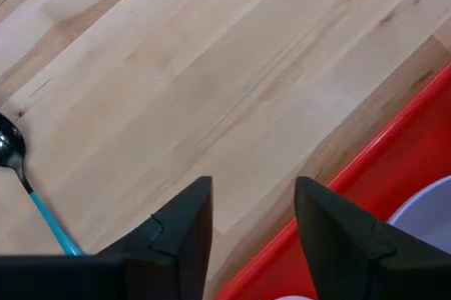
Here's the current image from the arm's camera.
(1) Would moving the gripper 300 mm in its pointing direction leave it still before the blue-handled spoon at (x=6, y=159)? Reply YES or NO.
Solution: NO
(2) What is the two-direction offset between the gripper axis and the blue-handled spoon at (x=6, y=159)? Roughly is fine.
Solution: In the gripper frame, pointing the fingers straight at the blue-handled spoon at (x=6, y=159) calls for a shift of 8 in to the left and 2 in down.
